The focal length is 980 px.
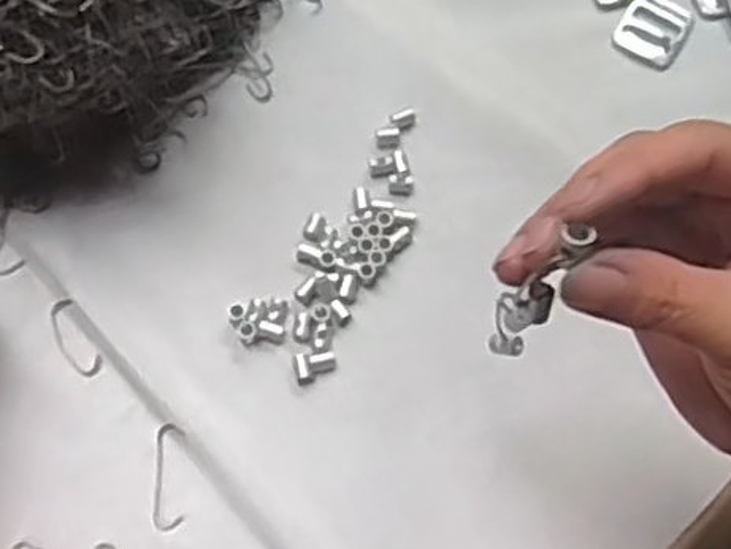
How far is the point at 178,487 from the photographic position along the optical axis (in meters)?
0.426

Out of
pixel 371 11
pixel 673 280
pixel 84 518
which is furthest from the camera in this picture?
pixel 371 11

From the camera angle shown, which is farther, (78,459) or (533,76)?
(533,76)

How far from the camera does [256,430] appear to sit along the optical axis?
1.430ft

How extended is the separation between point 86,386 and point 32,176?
10.5 cm

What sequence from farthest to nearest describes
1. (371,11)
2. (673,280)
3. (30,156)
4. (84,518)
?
(371,11)
(30,156)
(84,518)
(673,280)

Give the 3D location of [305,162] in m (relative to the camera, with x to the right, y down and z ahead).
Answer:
(-0.030, -0.055, 0.484)

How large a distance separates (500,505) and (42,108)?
259mm

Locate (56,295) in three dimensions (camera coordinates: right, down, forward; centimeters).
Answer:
(-14.2, 1.0, 45.0)

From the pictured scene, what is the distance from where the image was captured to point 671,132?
9.71 inches

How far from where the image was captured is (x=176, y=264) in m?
0.462

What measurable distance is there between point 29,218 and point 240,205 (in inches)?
3.89

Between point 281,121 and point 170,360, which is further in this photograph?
point 281,121

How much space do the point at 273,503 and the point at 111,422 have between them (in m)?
0.080

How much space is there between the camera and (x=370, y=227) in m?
0.465

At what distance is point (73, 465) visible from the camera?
1.399 ft

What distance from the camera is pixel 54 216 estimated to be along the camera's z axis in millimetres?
463

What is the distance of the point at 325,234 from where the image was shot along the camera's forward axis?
1.530ft

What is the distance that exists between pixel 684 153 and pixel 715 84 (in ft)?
0.992

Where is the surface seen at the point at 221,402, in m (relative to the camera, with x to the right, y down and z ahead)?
(-0.065, 0.057, 0.438)

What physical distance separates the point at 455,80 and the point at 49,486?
0.910 feet

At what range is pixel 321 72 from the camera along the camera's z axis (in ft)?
1.640

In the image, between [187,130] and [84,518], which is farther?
[187,130]
